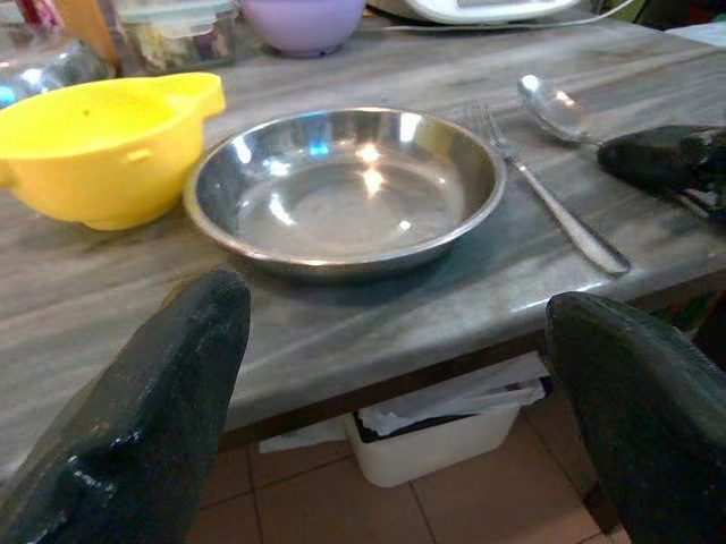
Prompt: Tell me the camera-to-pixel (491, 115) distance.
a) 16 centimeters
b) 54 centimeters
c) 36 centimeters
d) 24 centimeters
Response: c

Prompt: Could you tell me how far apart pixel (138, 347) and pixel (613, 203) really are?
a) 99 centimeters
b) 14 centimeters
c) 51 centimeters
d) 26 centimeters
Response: d

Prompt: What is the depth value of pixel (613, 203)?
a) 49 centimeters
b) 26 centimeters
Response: b

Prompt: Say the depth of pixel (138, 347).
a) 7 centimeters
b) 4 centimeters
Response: a

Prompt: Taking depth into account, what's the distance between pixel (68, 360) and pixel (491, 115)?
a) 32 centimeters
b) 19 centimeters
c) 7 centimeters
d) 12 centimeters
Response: a

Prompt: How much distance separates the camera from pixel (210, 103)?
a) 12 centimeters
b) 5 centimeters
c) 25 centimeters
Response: c

